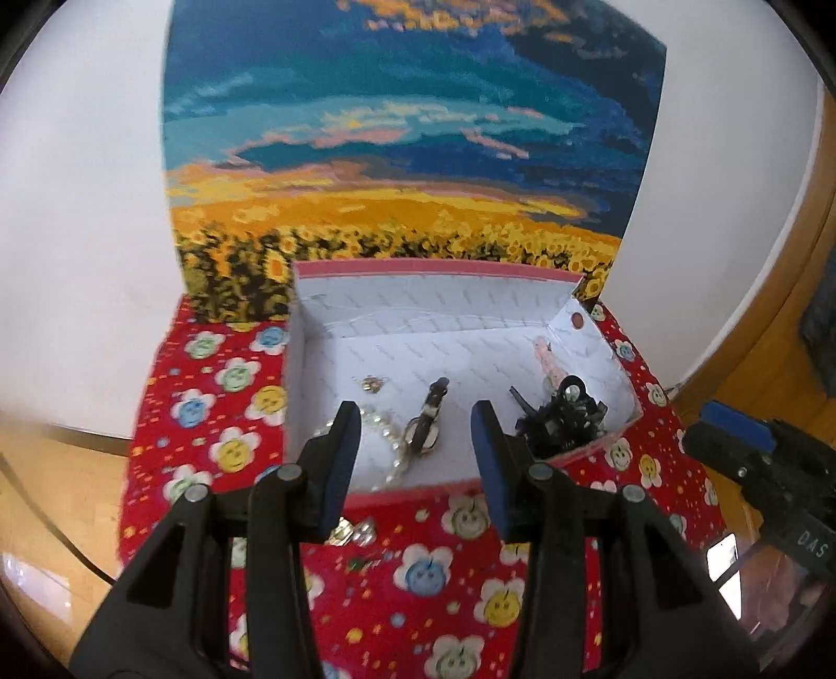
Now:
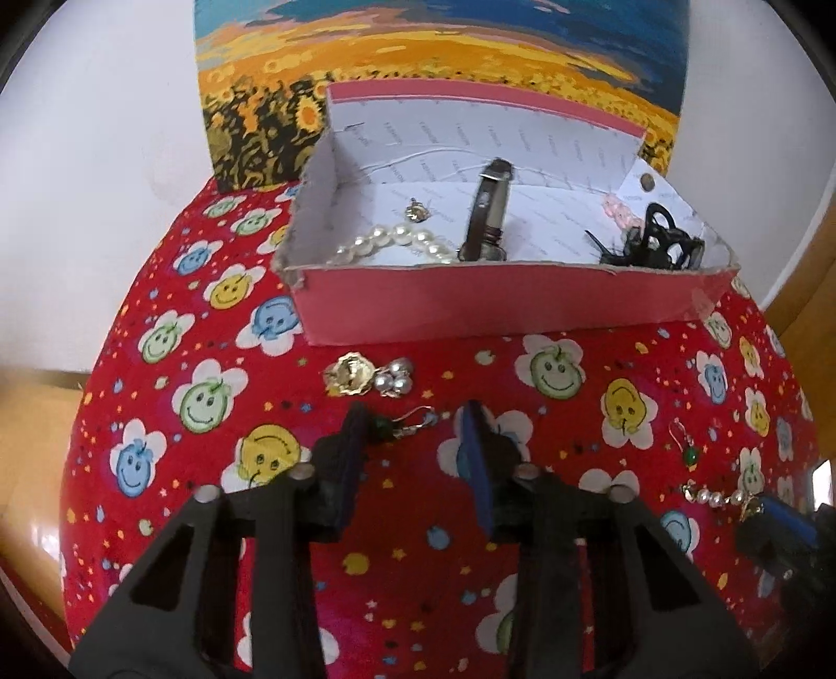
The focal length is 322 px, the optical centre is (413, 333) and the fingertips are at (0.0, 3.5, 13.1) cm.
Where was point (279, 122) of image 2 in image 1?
[250, 271]
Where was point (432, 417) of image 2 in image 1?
[388, 555]
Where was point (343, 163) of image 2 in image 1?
[308, 322]
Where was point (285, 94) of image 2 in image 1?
[254, 245]
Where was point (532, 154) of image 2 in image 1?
[472, 305]
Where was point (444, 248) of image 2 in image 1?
[394, 427]
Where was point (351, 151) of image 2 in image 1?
[315, 314]
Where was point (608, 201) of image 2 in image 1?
[537, 343]
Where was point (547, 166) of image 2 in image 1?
[486, 312]
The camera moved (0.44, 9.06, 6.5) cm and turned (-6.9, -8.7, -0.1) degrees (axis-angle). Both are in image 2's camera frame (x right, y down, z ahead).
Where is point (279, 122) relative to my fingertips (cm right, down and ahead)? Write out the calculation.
Match in image 1: (250, 271)
Lens distortion: too large to triangulate
Depth: about 21.5 cm
Right of the camera: about -11.5 cm
Down from the camera: about -18.1 cm
From the fingertips = (right, down, depth) - fingertips = (-11.5, -18.1, 21.5) - (0.0, 3.5, 13.1) = (-11.5, -21.6, 8.4) cm
If I closed now, would that point be between the fingertips? no
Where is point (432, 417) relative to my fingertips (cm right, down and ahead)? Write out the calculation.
Match in image 1: (388, 555)
Lens distortion: too large to triangulate
Depth: about 12.5 cm
Right of the camera: about 0.8 cm
Down from the camera: about 3.4 cm
From the fingertips = (right, down, depth) - fingertips = (0.8, 3.4, 12.5) - (0.0, 3.5, 13.1) = (0.8, -0.1, -0.6) cm
If I closed now, would that point be between the fingertips? yes
